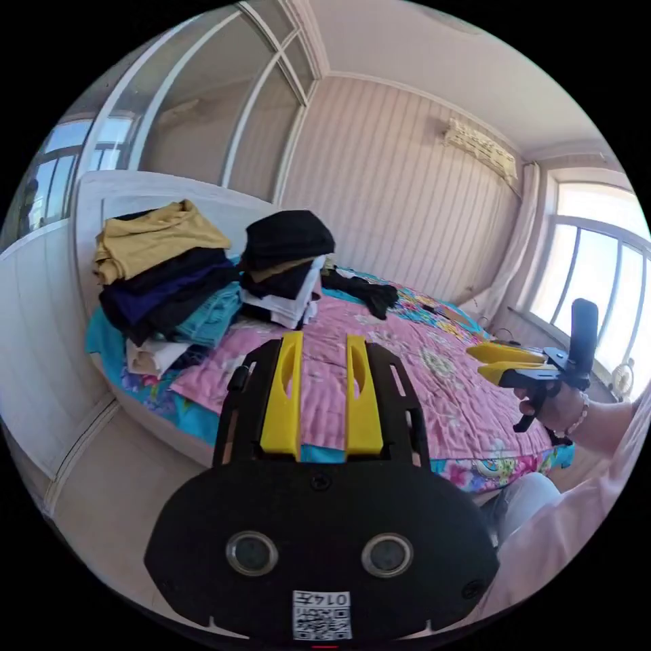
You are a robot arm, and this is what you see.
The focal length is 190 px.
> How far back from the lens is point (418, 282)? I need it in m.
approx. 2.49 metres
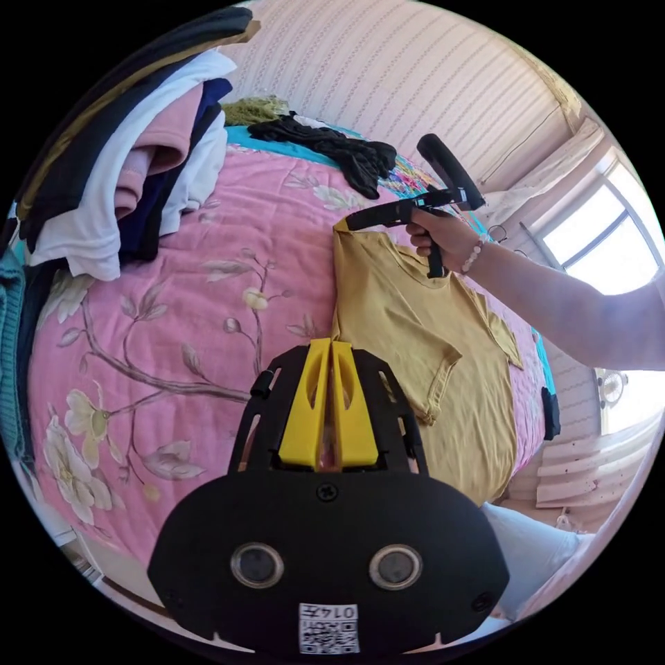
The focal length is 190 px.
> How far back from the lens is point (457, 321)? I need it in m.
approx. 0.42 metres
